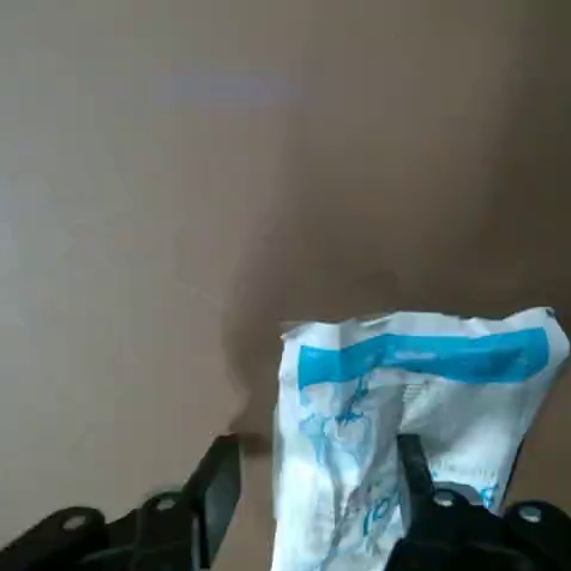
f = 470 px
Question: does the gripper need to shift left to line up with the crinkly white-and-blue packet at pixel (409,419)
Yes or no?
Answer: No

